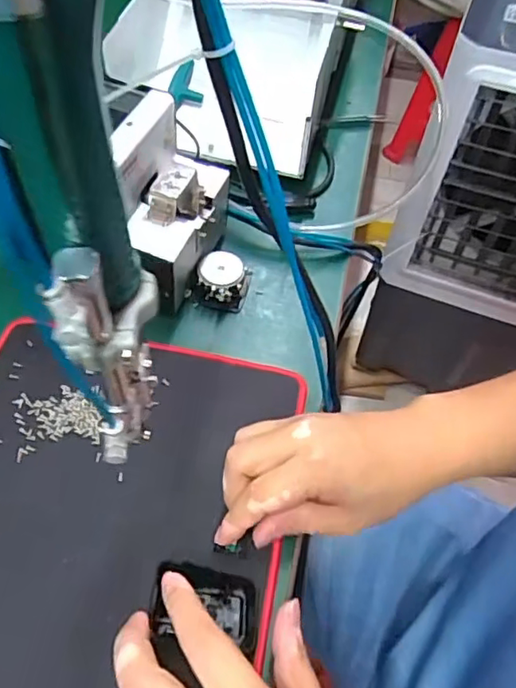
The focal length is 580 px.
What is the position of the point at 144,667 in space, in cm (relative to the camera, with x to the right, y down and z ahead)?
(-6.0, 16.6, 31.8)

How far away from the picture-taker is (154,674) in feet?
1.04

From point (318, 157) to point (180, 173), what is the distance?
8.89 inches

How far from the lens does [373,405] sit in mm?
1305

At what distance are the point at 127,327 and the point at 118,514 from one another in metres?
0.25

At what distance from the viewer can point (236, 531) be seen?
398 millimetres

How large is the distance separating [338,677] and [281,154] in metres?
0.66

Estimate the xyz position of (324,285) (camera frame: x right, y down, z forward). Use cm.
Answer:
(6.5, -6.0, 58.1)

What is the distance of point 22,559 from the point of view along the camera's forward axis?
41.8 cm

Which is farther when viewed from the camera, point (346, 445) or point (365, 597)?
point (365, 597)

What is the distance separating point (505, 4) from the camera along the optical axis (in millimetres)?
648

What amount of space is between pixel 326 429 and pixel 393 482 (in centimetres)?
5.3

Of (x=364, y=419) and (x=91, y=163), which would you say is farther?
(x=364, y=419)

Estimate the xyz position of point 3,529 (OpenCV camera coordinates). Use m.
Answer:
(-0.183, 0.131, 0.421)

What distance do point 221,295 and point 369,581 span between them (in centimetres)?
28.8

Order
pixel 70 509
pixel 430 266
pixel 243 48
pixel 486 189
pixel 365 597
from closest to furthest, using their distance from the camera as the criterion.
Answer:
pixel 70 509 → pixel 365 597 → pixel 243 48 → pixel 486 189 → pixel 430 266

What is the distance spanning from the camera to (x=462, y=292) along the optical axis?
3.251 ft

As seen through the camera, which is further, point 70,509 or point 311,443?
point 70,509

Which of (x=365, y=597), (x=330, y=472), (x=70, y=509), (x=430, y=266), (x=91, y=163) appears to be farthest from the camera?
(x=430, y=266)

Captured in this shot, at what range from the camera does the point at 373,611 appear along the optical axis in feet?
1.77

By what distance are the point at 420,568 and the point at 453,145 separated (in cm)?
54.9

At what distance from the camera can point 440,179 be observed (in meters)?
0.84

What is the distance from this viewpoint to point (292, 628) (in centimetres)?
37.4
